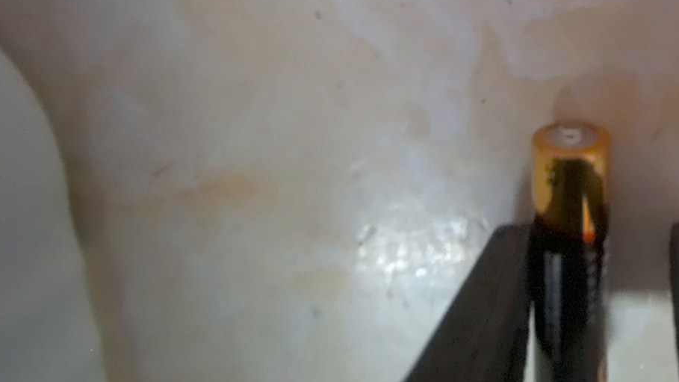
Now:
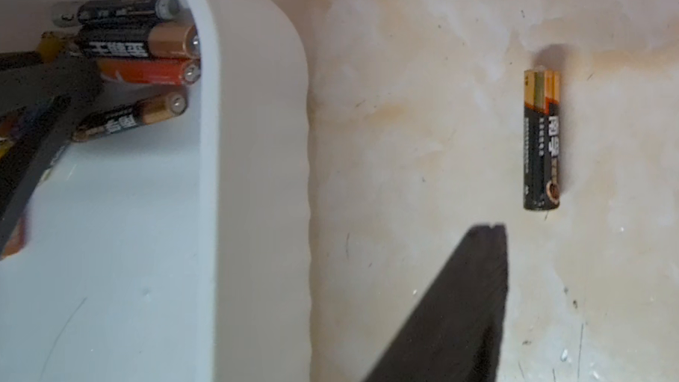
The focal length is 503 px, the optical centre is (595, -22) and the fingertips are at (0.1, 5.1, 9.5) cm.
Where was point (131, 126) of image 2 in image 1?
out of view
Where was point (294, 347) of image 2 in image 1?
out of view
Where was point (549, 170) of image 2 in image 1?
[595, 347]
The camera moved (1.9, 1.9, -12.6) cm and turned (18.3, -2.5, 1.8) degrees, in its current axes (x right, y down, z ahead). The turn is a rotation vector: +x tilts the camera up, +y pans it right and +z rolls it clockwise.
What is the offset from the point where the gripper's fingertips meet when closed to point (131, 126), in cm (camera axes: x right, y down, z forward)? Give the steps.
In image 1: out of view, so can't triangulate
Estimated depth: about 20.9 cm
Right of the camera: about -19.4 cm
Down from the camera: about 5.8 cm
From the fingertips = (right, down, depth) - fingertips = (-19.4, 5.8, 20.9) - (0.1, 5.1, 9.5) = (-19.5, 0.7, 11.4) cm
Would closing now pinch that exact spot? no
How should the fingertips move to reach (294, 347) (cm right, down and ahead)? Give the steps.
In image 1: out of view, so can't triangulate
Estimated depth: about 18.6 cm
Right of the camera: about -11.2 cm
Down from the camera: about 12.8 cm
From the fingertips = (right, down, depth) - fingertips = (-11.2, 12.8, 18.6) - (0.1, 5.1, 9.5) = (-11.3, 7.7, 9.1) cm
Would closing now pinch that exact spot? no
